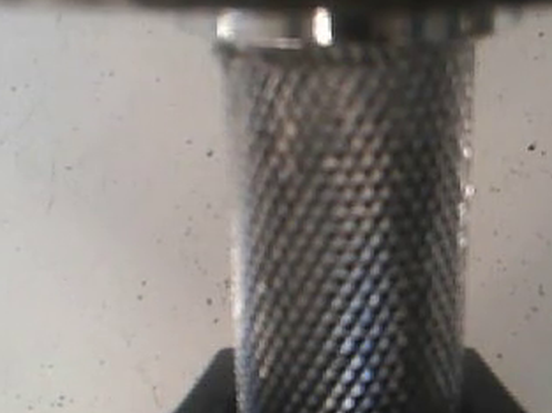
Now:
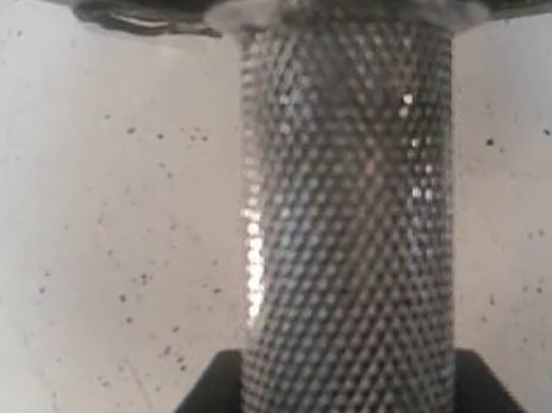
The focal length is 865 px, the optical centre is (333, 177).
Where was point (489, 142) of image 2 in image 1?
[530, 146]
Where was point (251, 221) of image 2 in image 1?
moved
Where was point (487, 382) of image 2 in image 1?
on the gripper
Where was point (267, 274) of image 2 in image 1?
moved
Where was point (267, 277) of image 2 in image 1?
moved
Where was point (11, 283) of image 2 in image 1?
[113, 292]
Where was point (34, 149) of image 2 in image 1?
[127, 174]
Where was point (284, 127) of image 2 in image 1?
moved
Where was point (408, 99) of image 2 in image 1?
moved
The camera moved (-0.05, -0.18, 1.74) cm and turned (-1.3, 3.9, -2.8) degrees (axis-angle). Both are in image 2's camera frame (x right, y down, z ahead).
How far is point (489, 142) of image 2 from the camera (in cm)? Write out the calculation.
Same point in image 1: (530, 146)
Lens distortion: small
Corrected for the turn = (530, 146) rotated by (1.3, -3.9, 2.8) degrees = (471, 135)
Parallax in x = 471 - 489 = -18 px
Pixels from centre = 471 - 333 = 138 px
Depth = (focal length · move right - pixels from centre · move ahead) / parallax = (865 · (-0.05) - 138 · 1.74) / (-18) = (-43.25 - 240.12) / (-18) = -283.37 / (-18) = 15.7 cm
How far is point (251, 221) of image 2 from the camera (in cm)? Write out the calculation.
Same point in image 1: it moved, so can't triangulate
Depth by eye ≈ 8.6 cm
